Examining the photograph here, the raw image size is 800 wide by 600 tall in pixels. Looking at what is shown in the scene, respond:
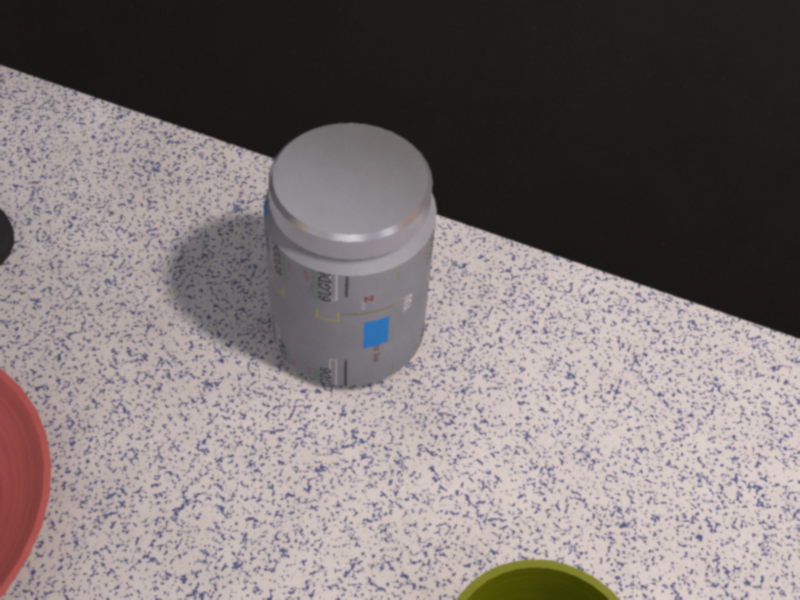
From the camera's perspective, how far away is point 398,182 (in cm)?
46.5

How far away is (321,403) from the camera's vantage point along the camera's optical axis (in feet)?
1.717

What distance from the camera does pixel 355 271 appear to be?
1.505 feet

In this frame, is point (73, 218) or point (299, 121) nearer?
point (73, 218)

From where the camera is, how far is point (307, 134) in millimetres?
481

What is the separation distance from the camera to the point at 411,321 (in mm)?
506

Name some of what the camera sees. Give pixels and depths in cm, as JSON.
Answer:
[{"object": "jar", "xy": [349, 252], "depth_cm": 45.2}]

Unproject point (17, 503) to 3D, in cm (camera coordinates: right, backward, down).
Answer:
(-16.1, -46.7, 8.6)

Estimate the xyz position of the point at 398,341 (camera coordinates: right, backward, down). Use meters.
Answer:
(-0.001, -0.509, 0.019)

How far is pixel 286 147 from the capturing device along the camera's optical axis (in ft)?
1.559

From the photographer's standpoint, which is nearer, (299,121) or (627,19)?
(627,19)

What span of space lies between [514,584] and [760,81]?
539 mm

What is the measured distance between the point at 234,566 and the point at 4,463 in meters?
0.110

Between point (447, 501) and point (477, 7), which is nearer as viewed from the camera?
point (447, 501)

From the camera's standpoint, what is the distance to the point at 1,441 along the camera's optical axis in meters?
0.487

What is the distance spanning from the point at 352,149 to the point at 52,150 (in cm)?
22.4

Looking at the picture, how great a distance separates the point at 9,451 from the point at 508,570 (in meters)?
0.232

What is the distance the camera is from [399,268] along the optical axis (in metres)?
0.466
